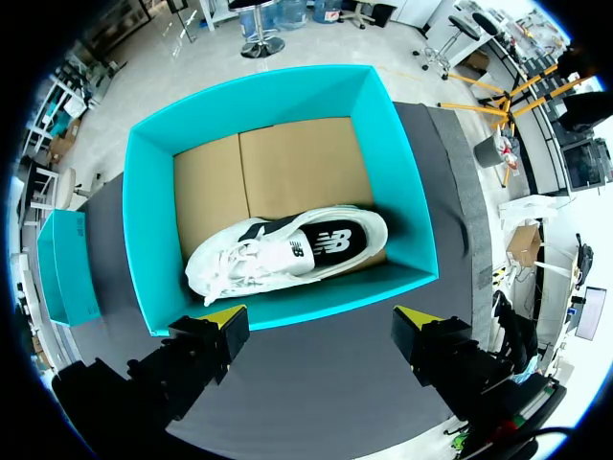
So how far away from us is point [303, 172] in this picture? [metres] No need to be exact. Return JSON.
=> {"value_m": 0.32}
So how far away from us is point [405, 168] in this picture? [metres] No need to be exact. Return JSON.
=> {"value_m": 0.22}
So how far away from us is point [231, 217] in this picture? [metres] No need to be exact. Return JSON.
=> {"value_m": 0.31}
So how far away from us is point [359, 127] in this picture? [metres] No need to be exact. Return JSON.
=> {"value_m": 0.31}
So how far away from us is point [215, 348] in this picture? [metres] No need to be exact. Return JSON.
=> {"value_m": 0.07}
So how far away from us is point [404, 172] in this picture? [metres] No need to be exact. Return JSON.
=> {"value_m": 0.22}
